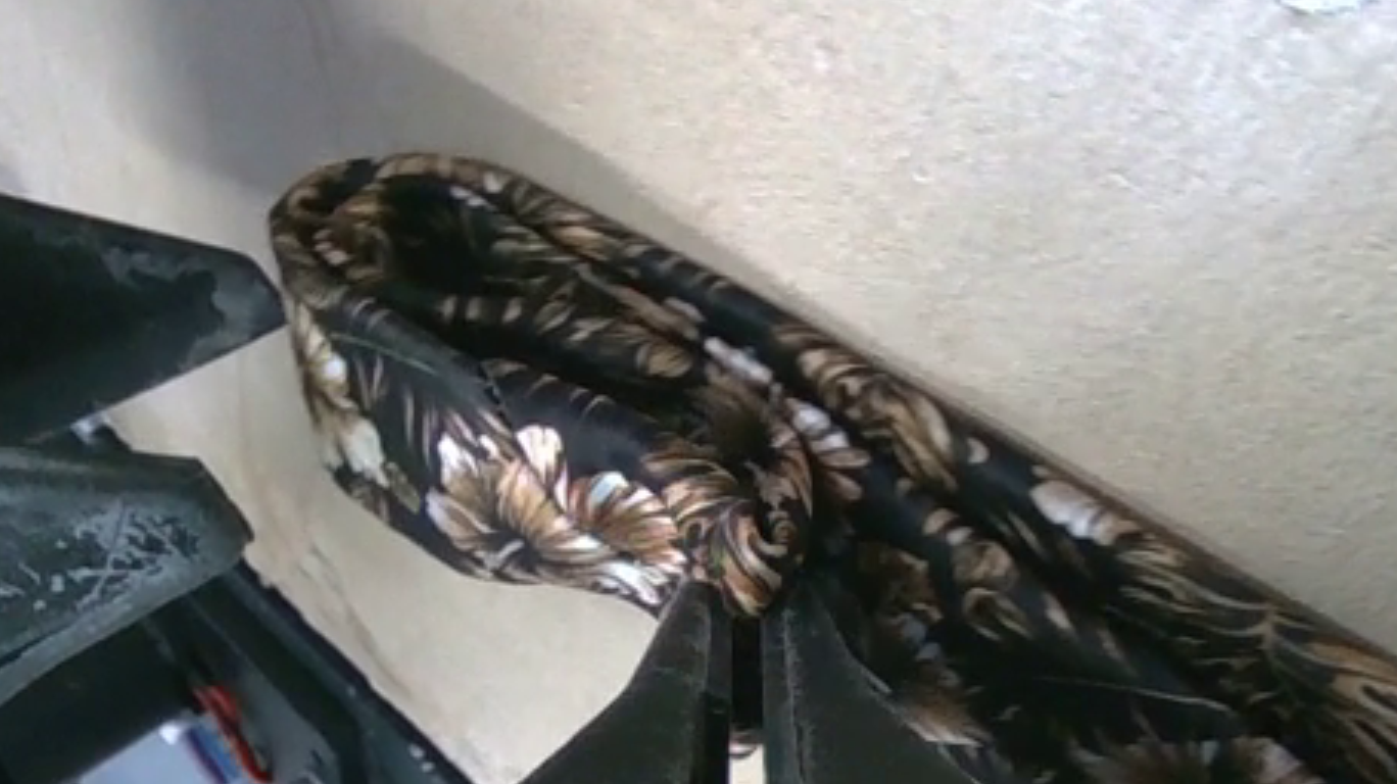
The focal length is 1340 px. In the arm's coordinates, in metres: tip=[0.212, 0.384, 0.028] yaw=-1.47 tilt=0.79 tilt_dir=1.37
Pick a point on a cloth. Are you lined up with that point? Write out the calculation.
Cloth: at (598, 424)
Spot straight below the gripper: (841, 538)
Error right in the image ≈ -0.014 m
Error up in the image ≈ 0.022 m
Image right, in the arm's axes = (cos(yaw), sin(yaw)) = (cos(-1.47), sin(-1.47)) = (0.101, -0.995)
Image up, in the arm's axes = (-sin(yaw), cos(yaw)) = (0.995, 0.101)
Move = error right · image right + error up · image up = -0.014 · (0.101, -0.995) + 0.022 · (0.995, 0.101) = (0.020, 0.016) m
Target = tip + move = (0.212, 0.384) + (0.020, 0.016) = (0.232, 0.400) m
Length of the move = √(0.020² + 0.016²) = 0.026 m
Lined up (within 0.02 m)? 0.026 ≥ 0.02, so no
